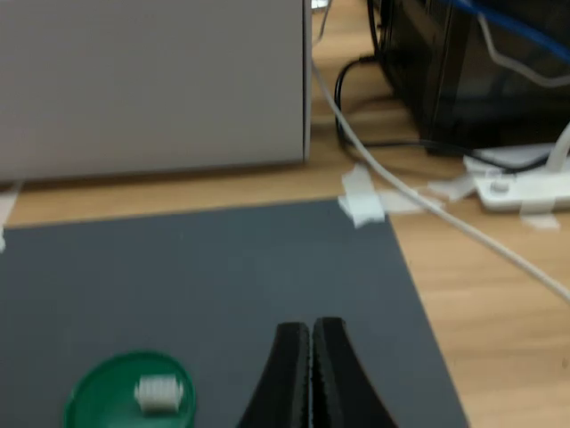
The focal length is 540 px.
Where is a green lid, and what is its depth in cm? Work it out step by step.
Pixel: (101, 401)
Edge pixels: (75, 389), (193, 389)
Size in the image = 193 − 75 = 118 px
Real size ≈ 7.8 cm
Depth = focal length × real size ÷ size in the image = 540 × 7.8 ÷ 118 = 35.7 cm
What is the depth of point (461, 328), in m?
0.39
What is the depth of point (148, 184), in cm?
53.4
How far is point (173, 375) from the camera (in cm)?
37.1
